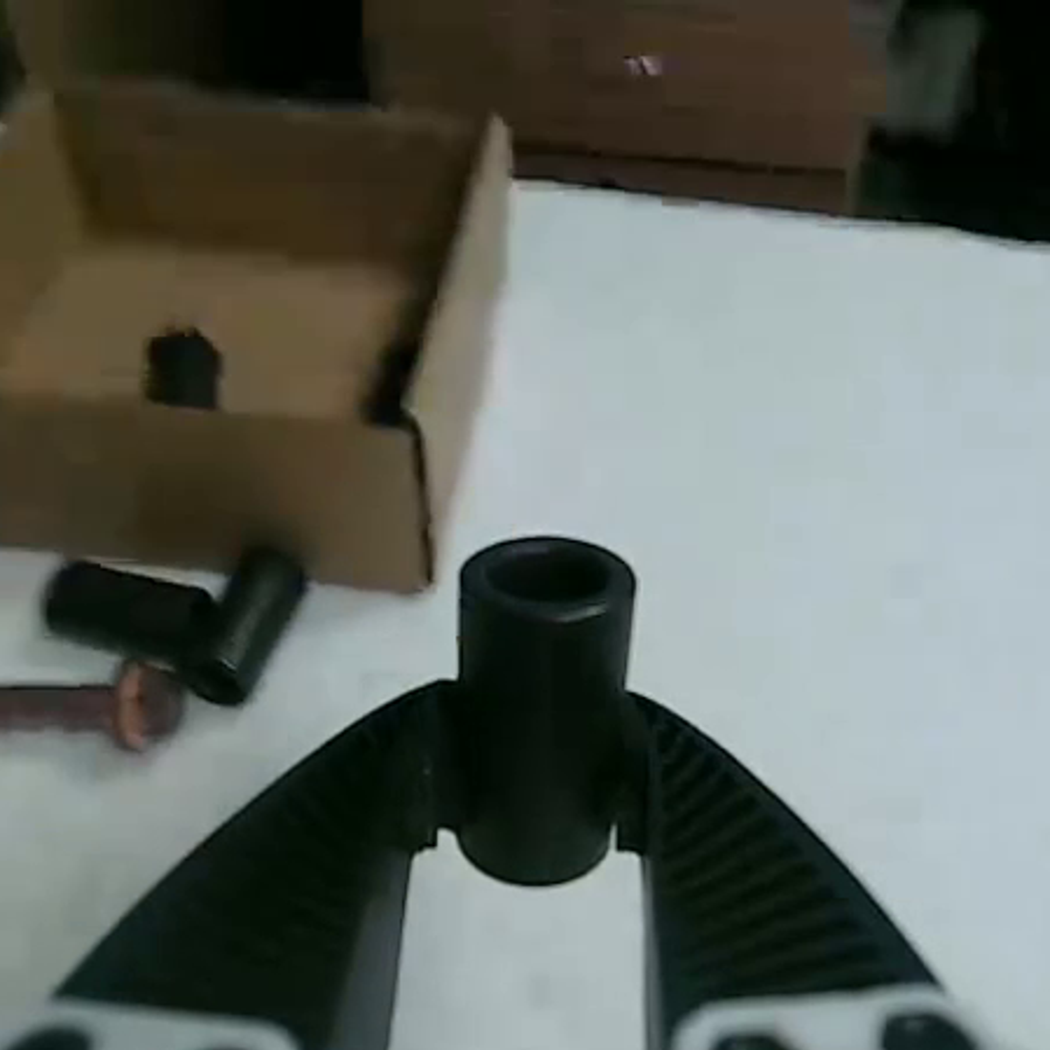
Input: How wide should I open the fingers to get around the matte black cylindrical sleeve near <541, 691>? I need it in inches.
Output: About 0.7 inches, judging by the image.
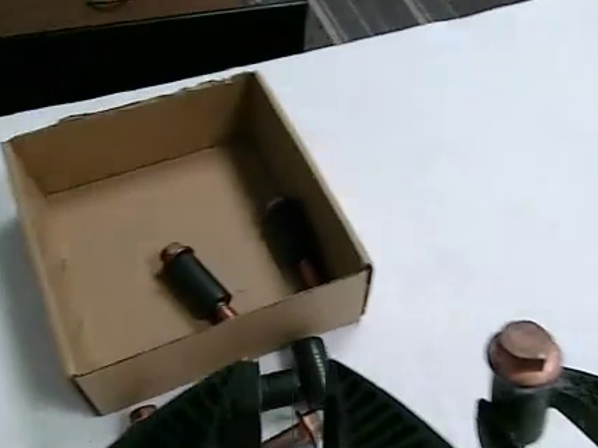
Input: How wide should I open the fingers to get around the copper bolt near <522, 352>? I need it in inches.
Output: About 0.7 inches, judging by the image.
